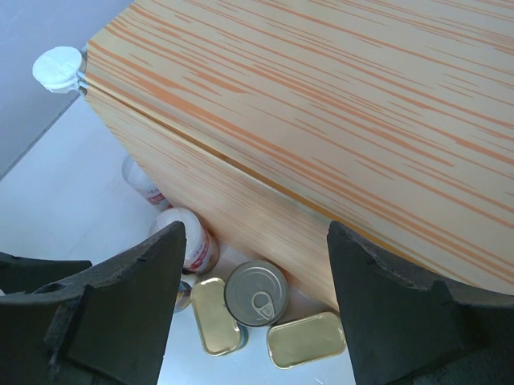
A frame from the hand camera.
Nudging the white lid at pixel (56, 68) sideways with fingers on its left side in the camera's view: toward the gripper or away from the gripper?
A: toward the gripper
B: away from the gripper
A
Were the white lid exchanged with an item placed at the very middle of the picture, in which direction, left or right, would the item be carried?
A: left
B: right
A
